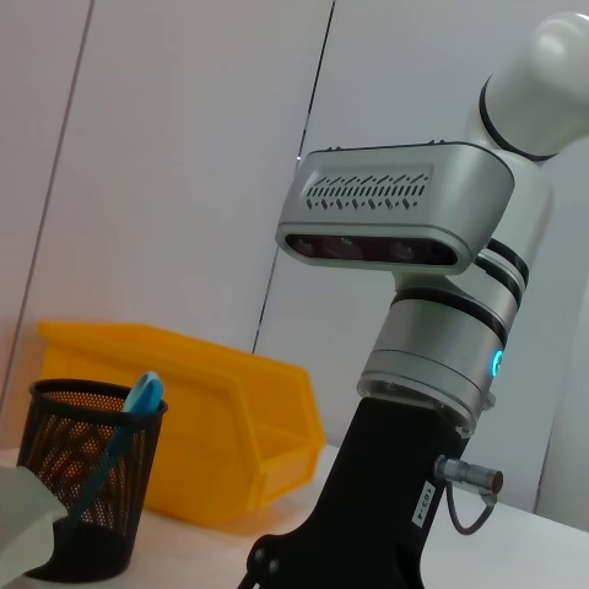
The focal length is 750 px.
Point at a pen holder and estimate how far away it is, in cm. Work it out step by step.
Position in the image: (76, 416)
Opposite edges: (35, 474), (145, 494)
Apparent size = sqrt((145 - 35)^2 + (494 - 474)^2) = 112 px
Actual size ≈ 6.7 cm
Distance from the camera = focal length * actual size / apparent size = 750 * 6.7 / 112 = 44.9 cm
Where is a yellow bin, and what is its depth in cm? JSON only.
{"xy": [239, 444], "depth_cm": 55.7}
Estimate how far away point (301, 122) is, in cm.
100.6
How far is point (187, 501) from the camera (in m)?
0.575
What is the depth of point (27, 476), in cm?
43.3
